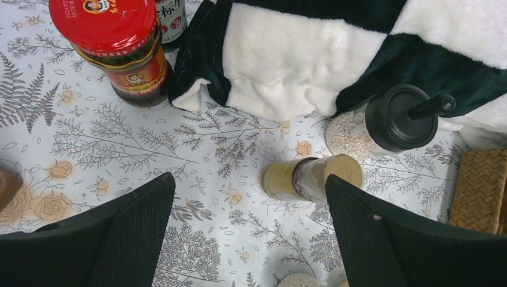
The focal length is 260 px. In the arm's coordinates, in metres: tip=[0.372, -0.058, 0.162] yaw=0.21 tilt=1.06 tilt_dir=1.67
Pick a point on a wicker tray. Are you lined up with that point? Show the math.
Wicker tray: at (479, 203)
Where the gripper would land, going straight down: (226, 185)
Offset right in the picture ≈ 0.305 m
Offset up in the picture ≈ -0.021 m
Picture right, in the arm's axes = (cos(yaw), sin(yaw)) = (cos(0.21), sin(0.21)) = (0.978, 0.208)
Picture up, in the arm's axes = (-sin(yaw), cos(yaw)) = (-0.208, 0.978)
Move = offset right × picture right + offset up × picture up = 0.305 × (0.978, 0.208) + (-0.021) × (-0.208, 0.978) = (0.303, 0.043) m
Target = tip + move = (0.372, -0.058) + (0.303, 0.043) = (0.675, -0.015) m
Distance to move = √(0.303² + 0.043²) = 0.306 m
Lined up (within 0.02 m)? 0.306 ≥ 0.02, so no
